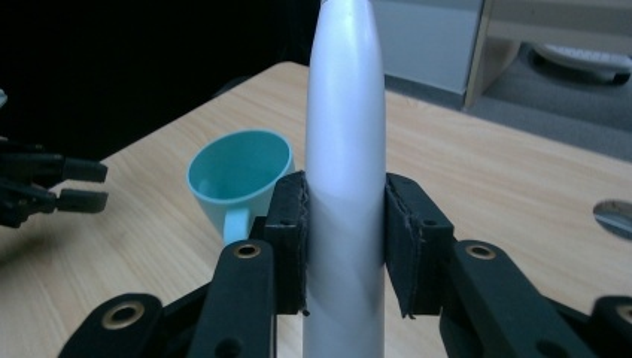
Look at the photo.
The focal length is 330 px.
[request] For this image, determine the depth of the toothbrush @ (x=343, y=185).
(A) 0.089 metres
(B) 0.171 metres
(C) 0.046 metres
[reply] A
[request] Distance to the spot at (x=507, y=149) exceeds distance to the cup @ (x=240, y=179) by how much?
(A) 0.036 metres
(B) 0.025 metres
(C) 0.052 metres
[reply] C
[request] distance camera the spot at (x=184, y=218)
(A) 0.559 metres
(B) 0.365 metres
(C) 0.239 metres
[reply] B
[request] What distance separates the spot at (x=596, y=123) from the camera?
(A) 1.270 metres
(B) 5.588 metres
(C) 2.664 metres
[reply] A
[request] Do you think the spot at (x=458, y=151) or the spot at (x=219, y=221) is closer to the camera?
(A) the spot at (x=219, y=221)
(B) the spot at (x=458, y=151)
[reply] A
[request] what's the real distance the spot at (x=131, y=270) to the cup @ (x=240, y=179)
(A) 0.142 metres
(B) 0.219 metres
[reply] A
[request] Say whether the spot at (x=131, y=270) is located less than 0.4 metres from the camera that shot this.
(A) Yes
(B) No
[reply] A
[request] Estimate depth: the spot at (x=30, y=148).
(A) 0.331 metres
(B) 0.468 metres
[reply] A
